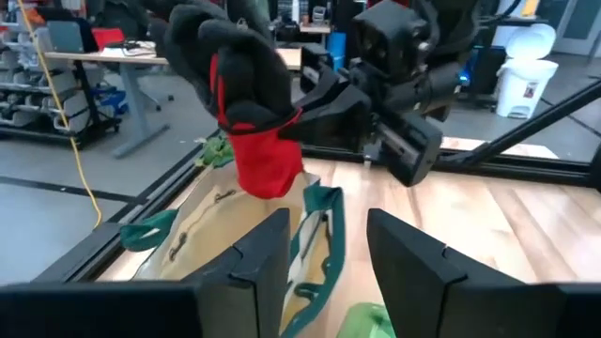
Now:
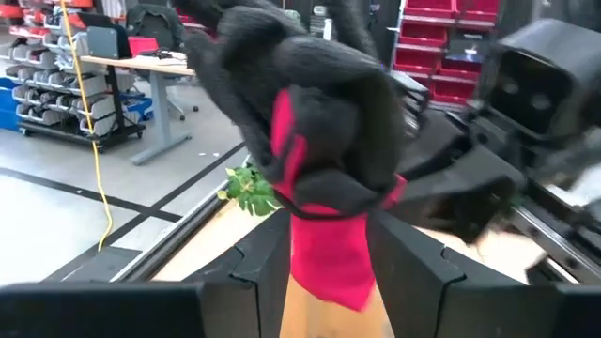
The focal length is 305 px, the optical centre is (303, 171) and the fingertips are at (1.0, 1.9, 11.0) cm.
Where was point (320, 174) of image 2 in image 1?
[239, 102]
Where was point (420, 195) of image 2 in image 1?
[310, 119]
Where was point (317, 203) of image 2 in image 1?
[241, 121]
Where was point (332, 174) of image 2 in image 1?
[247, 102]
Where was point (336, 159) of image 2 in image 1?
[251, 95]
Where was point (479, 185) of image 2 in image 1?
[346, 109]
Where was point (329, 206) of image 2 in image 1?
[248, 122]
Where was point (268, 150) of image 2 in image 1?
[208, 94]
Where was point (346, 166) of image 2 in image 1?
[256, 98]
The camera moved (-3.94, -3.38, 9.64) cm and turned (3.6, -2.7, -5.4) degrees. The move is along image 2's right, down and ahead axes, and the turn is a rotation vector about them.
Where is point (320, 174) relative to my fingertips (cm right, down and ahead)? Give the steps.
Match in image 1: (239, 102)
Lens distortion: small
Corrected for the turn = (239, 102) rotated by (-3.6, 2.7, 5.4) degrees = (260, 117)
Disparity in x = 260 - 320 = -60 px
Pixels from centre = 260 - 303 = -43 px
Depth = (focal length * move right - pixels from centre * move ahead) / disparity = (305 * (-3.94) - (-43) * 9.64) / (-60) = (-1201.7 - (-414.52)) / (-60) = -787.18 / (-60) = 13.1 cm
Right of the camera = (x - centre x) * depth / focal length = (320 - 303) * 13.1 / 305 = 0.7 cm
Down from the camera = (y - centre y) * depth / focal length = (174 - 171) * 13.1 / 305 = 0.1 cm
From the fingertips = (right, down, depth) - fingertips = (0.7, 0.1, 13.1) - (1.0, 1.9, 11.0) = (-0.3, -1.8, 2.1) cm
If I closed now, would that point be between the fingertips? no
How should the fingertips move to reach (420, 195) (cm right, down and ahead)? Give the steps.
Match in image 1: (310, 119)
Lens distortion: small
Corrected for the turn = (310, 119) rotated by (-3.6, 2.7, 5.4) degrees = (328, 140)
Disparity in x = 328 - 420 = -92 px
Pixels from centre = 328 - 303 = 25 px
Depth = (focal length * move right - pixels from centre * move ahead) / disparity = (305 * (-3.94) - 25 * 9.64) / (-92) = (-1201.7 - 241) / (-92) = -1442.7 / (-92) = 15.7 cm
Right of the camera = (x - centre x) * depth / focal length = (420 - 303) * 15.7 / 305 = 6.0 cm
Down from the camera = (y - centre y) * depth / focal length = (195 - 171) * 15.7 / 305 = 1.2 cm
From the fingertips = (right, down, depth) - fingertips = (6.0, 1.2, 15.7) - (1.0, 1.9, 11.0) = (5.0, -0.7, 4.7) cm
If I closed now, would that point be between the fingertips? no
